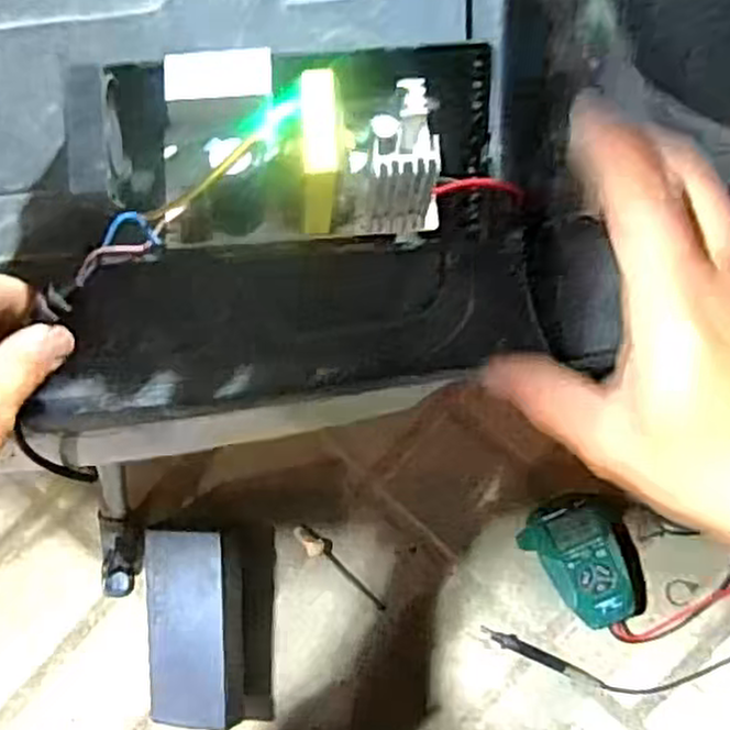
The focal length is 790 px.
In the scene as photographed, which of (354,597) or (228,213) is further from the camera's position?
(354,597)

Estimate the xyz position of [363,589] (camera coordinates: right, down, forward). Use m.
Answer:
(-0.001, 0.197, 0.669)

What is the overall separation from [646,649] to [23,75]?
2.092 feet

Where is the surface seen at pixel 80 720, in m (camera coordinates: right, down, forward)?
(-0.255, 0.321, 0.640)

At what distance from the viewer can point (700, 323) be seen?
0.26 metres

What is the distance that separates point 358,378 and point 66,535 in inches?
15.54

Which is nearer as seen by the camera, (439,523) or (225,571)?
(225,571)

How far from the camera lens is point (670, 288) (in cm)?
26.7

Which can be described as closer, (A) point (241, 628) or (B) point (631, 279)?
(B) point (631, 279)

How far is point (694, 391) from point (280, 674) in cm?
50.1

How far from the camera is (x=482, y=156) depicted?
383mm

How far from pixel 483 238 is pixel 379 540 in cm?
36.6

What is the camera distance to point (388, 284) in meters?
0.38

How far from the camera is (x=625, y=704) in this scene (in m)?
0.70

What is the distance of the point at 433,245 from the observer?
38.0cm

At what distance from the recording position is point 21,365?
316mm

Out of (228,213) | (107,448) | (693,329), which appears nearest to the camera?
(693,329)

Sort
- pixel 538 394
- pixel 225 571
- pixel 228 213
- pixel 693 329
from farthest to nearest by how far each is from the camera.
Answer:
pixel 225 571, pixel 228 213, pixel 538 394, pixel 693 329

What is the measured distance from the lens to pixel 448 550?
0.68m

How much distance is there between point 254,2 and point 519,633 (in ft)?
1.74

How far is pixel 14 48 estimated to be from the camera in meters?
0.36

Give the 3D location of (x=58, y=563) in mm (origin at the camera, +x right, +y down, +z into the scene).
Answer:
(-271, 175, 650)

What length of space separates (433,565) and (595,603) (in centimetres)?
13.3
